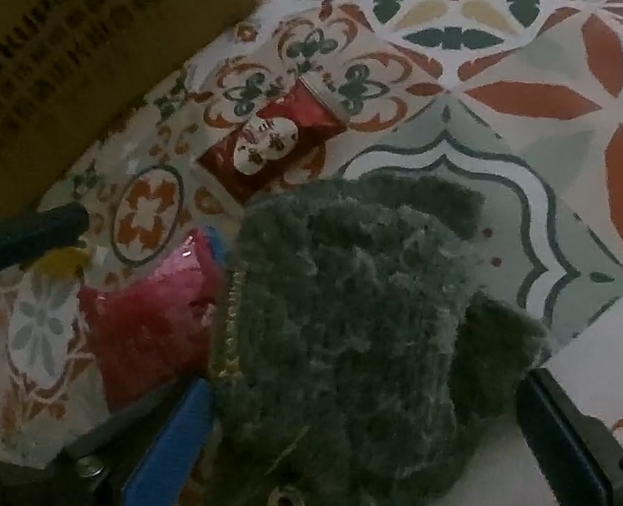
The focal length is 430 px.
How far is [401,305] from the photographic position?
101 mm

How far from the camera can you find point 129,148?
0.724ft

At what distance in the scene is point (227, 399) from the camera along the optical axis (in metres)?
0.106

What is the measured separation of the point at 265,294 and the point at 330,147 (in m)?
0.076

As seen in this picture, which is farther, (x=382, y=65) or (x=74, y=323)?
(x=74, y=323)

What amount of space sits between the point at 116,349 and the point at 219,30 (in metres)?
0.184

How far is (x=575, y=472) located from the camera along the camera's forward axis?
6.6 centimetres

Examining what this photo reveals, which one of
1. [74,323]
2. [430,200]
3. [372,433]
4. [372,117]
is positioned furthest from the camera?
[74,323]

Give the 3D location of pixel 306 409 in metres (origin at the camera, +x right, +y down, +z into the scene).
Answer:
(-0.002, 0.038, 0.101)

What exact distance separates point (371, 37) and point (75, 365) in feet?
0.683

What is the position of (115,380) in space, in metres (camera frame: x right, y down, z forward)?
(-0.075, 0.047, 0.145)

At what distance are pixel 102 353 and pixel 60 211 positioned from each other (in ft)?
0.195

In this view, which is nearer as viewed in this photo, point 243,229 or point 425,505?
point 425,505

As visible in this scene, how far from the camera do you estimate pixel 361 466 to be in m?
0.095

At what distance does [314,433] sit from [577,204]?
4.22 inches

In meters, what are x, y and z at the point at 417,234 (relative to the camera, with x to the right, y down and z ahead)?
(0.027, -0.005, 0.107)

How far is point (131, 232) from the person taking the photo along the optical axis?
19.4cm

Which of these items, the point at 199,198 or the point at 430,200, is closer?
the point at 430,200

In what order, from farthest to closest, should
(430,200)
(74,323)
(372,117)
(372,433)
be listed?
1. (74,323)
2. (372,117)
3. (430,200)
4. (372,433)

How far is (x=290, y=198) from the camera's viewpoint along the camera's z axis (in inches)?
4.83

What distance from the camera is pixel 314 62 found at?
18.6 cm

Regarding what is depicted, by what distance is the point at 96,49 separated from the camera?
0.194 m

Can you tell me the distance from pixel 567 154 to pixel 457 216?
2.02 inches
